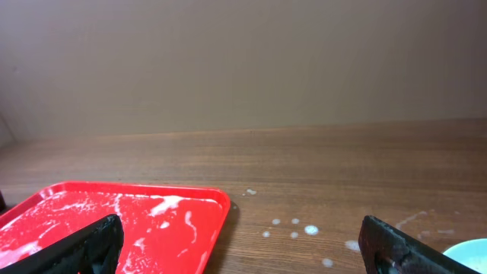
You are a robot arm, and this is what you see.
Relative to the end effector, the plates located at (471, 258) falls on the right.
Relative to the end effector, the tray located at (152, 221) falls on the left.
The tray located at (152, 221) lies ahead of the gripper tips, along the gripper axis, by 21.6 cm.
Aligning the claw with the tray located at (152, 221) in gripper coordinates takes 13.7 cm to the left and 20.4 cm down.
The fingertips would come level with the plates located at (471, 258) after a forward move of 9.5 cm.
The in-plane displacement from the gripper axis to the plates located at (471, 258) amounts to 22.0 cm to the right and 13.3 cm down.
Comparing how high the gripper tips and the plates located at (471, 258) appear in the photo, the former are higher.
